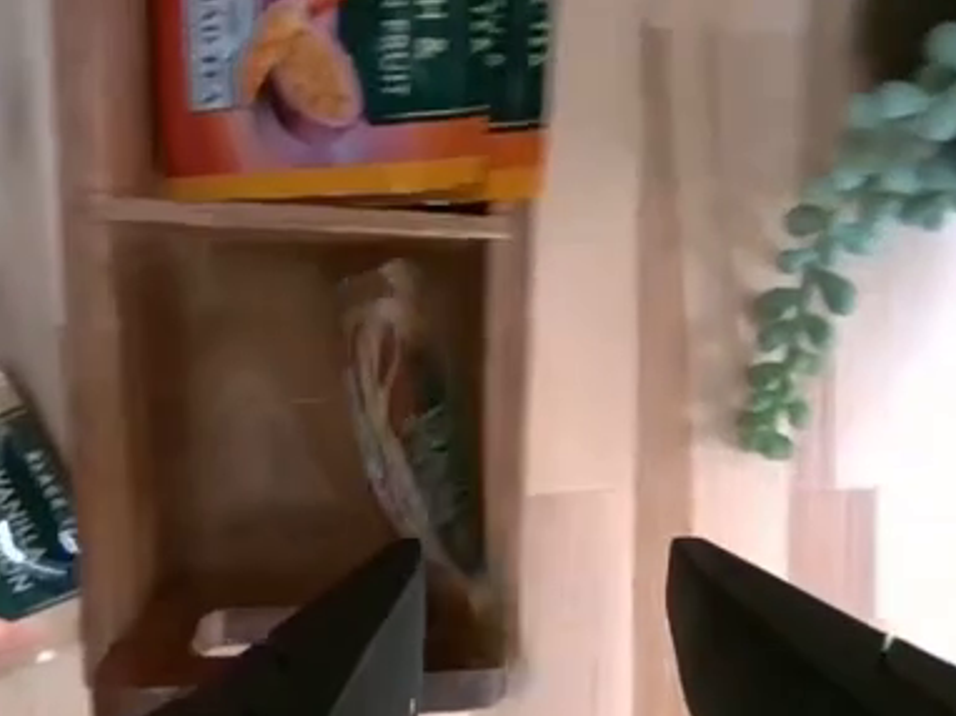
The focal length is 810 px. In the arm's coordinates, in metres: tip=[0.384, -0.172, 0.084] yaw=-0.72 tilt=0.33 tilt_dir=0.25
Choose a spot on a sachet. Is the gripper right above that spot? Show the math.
Sachet: at (414, 454)
Where the gripper would land: (502, 513)
Gap right in the image ~ -0.015 m
Gap up in the image ~ 0.009 m
Image right, in the arm's axes = (cos(yaw), sin(yaw)) = (cos(-0.72), sin(-0.72)) = (0.752, -0.659)
Image up, in the arm's axes = (-sin(yaw), cos(yaw)) = (0.659, 0.752)
Move = gap right * image right + gap up * image up = -0.015 * (0.752, -0.659) + 0.009 * (0.659, 0.752) = (-0.005, 0.017) m
New position = tip + move = (0.384, -0.172) + (-0.005, 0.017) = (0.379, -0.155) m
Length of the move = sqrt((-0.005)**2 + 0.017**2) = 0.018 m
Lined up (within 0.02 m)? 0.018 < 0.02, so yes
